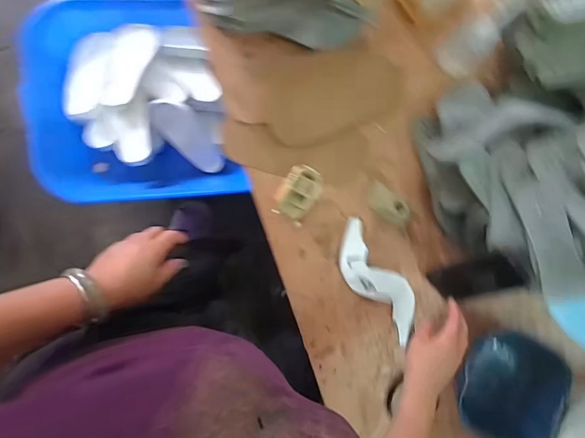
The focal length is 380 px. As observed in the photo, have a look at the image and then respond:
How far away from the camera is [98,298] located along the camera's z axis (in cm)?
44.0

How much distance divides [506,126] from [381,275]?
0.314 metres

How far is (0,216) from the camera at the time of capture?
1302mm

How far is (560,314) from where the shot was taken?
48.6 cm

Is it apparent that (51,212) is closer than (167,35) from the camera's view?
No

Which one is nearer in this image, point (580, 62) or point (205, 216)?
point (580, 62)

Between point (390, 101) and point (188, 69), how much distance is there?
0.655 meters

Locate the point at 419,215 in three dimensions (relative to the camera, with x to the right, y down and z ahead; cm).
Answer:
(22.7, -0.5, 66.1)

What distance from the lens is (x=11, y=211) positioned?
4.300ft

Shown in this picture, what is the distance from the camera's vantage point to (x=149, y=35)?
1.072m

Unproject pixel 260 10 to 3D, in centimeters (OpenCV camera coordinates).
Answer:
(-4.5, -30.2, 56.1)

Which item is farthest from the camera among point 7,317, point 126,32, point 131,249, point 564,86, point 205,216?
point 205,216

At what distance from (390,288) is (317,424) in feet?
1.307

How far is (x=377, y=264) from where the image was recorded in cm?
66.4

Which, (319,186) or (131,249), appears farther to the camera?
(319,186)

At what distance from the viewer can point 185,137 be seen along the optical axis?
1.096 m

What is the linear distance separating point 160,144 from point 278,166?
575mm

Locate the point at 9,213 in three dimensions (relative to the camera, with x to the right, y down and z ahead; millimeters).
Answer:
(-891, -16, 1308)

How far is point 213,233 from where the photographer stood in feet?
4.175

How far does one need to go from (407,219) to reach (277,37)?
360 mm

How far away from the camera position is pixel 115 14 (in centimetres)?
104.6

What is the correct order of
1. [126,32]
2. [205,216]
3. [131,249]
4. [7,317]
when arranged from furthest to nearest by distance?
[205,216] > [126,32] > [131,249] > [7,317]

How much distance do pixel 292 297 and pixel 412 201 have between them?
26.9 cm
